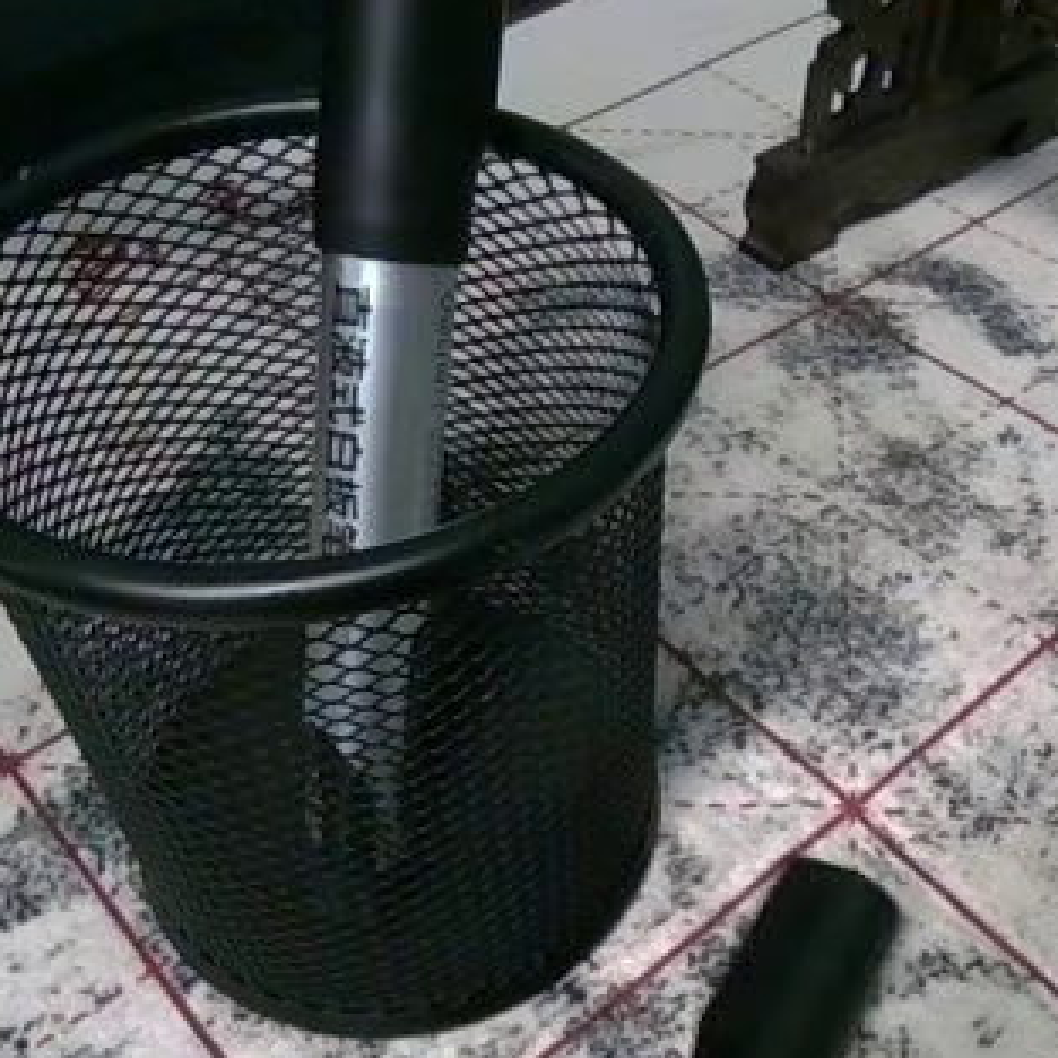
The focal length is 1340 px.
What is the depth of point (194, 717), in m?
0.138
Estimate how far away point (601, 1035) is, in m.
0.192
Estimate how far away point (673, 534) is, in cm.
25.2
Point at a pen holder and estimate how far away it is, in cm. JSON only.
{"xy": [347, 788], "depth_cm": 14.7}
